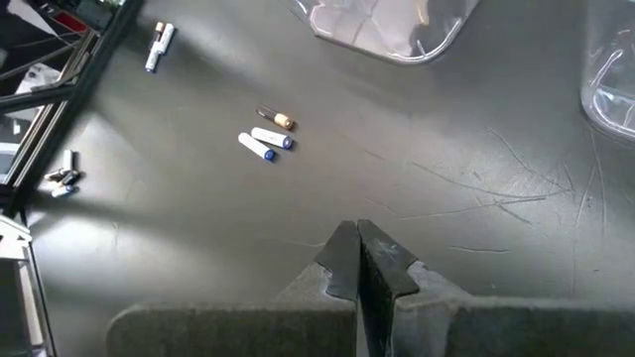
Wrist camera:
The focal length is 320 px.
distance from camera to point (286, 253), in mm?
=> ~257 millimeters.
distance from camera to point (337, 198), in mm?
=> ~246 millimeters.
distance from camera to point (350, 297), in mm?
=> ~61 millimeters.
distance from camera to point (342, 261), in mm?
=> ~75 millimeters.
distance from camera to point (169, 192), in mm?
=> ~357 millimeters.
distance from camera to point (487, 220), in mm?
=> ~190 millimeters.
